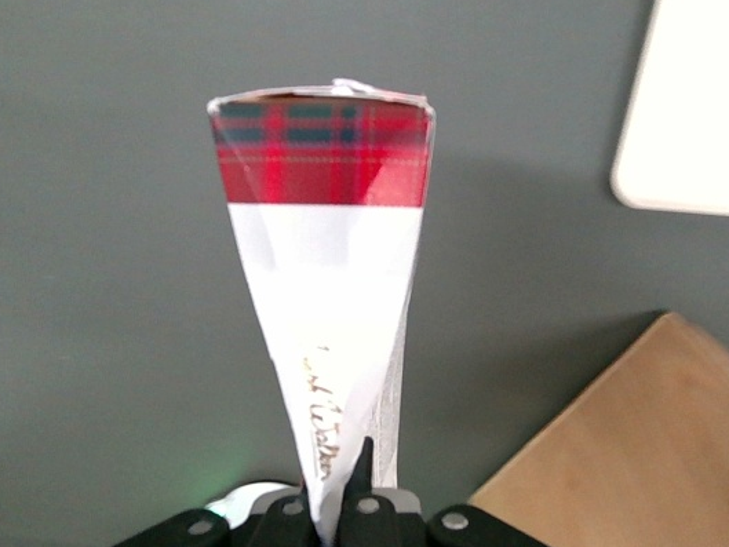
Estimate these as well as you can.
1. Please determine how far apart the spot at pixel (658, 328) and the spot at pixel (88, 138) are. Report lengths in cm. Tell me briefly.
From the spot at pixel (658, 328) to the spot at pixel (88, 138) it is 63.0 centimetres.
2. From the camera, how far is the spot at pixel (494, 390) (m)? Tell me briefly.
The camera is separated from the spot at pixel (494, 390) by 0.635 metres.
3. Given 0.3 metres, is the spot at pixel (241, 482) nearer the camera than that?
No
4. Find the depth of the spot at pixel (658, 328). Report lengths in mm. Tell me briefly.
The distance between the lens and the spot at pixel (658, 328) is 570 millimetres.
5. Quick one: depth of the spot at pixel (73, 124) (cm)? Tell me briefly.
From the viewpoint of this photo, the spot at pixel (73, 124) is 54.3 centimetres away.
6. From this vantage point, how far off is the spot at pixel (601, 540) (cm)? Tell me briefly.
The estimated depth of the spot at pixel (601, 540) from the camera is 49.3 centimetres.
